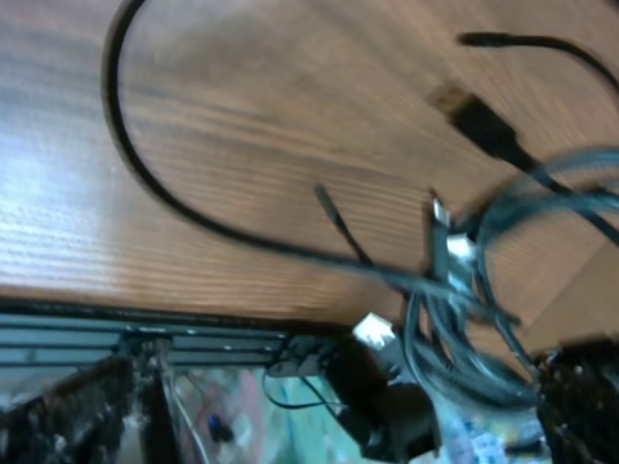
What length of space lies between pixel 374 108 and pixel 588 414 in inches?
12.87

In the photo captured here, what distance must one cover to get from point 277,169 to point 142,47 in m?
0.137

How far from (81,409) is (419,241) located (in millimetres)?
467

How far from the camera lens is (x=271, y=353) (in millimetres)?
480

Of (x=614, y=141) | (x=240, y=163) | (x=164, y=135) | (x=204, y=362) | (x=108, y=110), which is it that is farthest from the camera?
(x=614, y=141)

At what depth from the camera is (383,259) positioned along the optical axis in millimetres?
500

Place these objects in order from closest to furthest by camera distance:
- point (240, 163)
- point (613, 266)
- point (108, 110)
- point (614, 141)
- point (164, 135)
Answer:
point (108, 110)
point (164, 135)
point (240, 163)
point (614, 141)
point (613, 266)

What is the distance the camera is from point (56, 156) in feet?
0.926

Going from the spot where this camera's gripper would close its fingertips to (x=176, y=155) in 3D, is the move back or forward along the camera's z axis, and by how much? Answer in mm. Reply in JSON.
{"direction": "forward", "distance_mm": 221}

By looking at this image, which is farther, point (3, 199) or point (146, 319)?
point (146, 319)

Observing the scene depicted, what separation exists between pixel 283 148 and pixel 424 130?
0.151 metres

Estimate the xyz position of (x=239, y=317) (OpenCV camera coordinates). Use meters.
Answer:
(-0.073, 0.090, 0.448)

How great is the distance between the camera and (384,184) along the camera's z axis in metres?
0.429

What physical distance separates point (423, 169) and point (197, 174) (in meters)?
0.235

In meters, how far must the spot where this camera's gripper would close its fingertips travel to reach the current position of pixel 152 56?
0.251

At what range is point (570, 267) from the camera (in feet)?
2.584

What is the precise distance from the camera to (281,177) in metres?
0.367

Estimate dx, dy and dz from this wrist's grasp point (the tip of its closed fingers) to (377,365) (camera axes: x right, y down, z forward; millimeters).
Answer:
(73, 121, 387)

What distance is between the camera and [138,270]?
36.1cm

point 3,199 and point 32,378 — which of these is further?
point 32,378

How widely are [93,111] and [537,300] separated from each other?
0.823 meters

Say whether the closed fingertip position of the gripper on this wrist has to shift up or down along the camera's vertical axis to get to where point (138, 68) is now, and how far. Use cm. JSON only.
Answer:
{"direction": "up", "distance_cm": 13.7}

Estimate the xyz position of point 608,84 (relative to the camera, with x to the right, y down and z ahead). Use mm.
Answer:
(374, -185, 495)

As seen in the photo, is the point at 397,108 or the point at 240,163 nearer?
the point at 240,163

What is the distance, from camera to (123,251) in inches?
13.54

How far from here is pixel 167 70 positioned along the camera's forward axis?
0.916 feet

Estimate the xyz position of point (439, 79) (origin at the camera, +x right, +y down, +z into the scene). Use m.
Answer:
(0.120, -0.141, 0.378)
